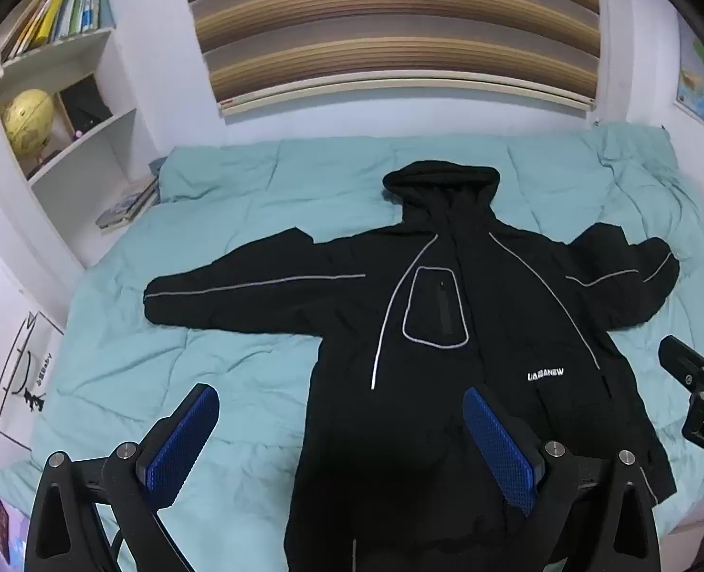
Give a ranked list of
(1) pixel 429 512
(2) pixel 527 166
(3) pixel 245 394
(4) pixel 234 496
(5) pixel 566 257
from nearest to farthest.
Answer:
(1) pixel 429 512
(4) pixel 234 496
(3) pixel 245 394
(5) pixel 566 257
(2) pixel 527 166

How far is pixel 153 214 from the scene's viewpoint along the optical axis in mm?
701

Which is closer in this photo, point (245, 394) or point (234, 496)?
point (234, 496)

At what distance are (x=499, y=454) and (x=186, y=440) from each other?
10.0 centimetres

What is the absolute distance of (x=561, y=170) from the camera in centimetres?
63.1

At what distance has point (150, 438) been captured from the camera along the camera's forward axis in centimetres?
6.4

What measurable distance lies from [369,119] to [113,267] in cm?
83.9

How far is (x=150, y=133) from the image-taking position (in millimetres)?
764

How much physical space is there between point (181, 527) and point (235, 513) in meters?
0.089

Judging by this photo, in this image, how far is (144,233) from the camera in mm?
648

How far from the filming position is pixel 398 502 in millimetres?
240

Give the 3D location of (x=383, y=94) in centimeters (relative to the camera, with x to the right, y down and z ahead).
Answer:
(9.8, -57.6, 75.0)

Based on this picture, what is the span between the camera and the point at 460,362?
1.216ft

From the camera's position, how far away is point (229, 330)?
0.444 meters

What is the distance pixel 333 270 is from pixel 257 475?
0.327m

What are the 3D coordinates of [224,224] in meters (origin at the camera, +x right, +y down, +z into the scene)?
(-0.307, -0.151, 0.656)

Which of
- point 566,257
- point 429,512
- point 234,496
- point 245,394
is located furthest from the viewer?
point 566,257

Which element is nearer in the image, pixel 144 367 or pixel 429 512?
pixel 429 512

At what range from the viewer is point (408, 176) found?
63.0 cm

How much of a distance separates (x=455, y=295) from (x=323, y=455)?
1.015 feet

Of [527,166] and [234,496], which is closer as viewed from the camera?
[234,496]

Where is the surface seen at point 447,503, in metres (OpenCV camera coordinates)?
(0.102, 0.223, 0.232)

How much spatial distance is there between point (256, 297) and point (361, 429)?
0.847ft
